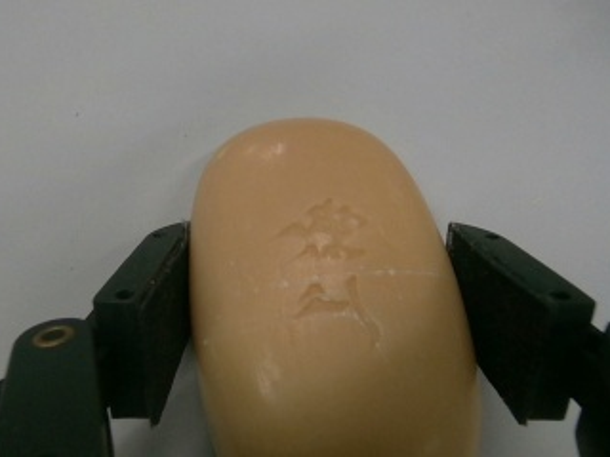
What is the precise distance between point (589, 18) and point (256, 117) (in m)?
0.128

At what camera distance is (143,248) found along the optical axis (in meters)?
0.081

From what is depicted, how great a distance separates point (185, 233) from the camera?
0.296 feet

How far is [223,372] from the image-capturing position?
7.0cm

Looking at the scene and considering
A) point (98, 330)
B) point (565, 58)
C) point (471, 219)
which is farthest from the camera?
point (565, 58)

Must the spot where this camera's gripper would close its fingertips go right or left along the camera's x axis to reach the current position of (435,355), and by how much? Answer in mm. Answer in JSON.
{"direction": "right", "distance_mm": 21}

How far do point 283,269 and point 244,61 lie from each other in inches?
3.52

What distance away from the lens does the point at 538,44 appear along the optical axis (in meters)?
0.149

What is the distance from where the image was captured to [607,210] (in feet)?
0.399

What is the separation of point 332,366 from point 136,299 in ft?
0.111

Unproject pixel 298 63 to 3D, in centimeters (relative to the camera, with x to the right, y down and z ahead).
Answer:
(-0.2, -5.5, 13.8)

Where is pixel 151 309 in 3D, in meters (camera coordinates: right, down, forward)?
(-0.026, 0.014, 0.067)

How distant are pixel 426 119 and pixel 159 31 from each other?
9.6 centimetres

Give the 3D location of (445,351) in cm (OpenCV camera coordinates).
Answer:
(2.5, 2.2, 7.6)

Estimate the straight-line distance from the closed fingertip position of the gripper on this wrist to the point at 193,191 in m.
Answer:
0.038

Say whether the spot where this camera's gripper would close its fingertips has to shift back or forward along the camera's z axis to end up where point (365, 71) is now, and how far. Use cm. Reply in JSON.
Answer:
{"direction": "forward", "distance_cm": 2.5}

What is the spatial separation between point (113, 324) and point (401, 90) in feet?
0.367

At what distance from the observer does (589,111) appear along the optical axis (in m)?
0.137

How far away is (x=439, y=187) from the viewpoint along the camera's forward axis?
121 mm

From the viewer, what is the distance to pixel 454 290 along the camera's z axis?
0.084 metres

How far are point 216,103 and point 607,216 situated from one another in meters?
0.118

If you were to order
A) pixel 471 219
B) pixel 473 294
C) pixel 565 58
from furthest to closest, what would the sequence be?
pixel 565 58 → pixel 471 219 → pixel 473 294

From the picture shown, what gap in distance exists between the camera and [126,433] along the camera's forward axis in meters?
0.078

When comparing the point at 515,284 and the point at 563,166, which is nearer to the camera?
the point at 515,284

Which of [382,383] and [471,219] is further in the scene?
[471,219]

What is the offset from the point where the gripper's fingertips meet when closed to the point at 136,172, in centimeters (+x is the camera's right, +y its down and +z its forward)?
(-5.1, -2.4, 0.3)

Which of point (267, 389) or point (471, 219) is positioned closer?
point (267, 389)
